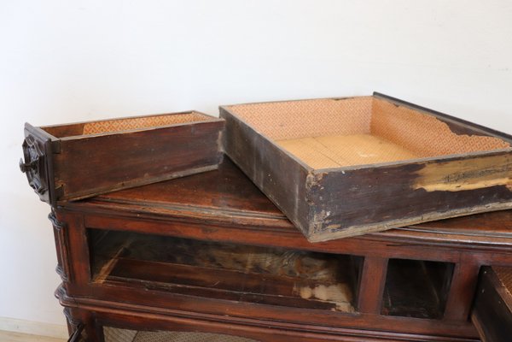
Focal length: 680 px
What's the distance from my viewpoint to the small wooden drawer @ (119, 154), in feet? Return JSON. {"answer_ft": 4.6}
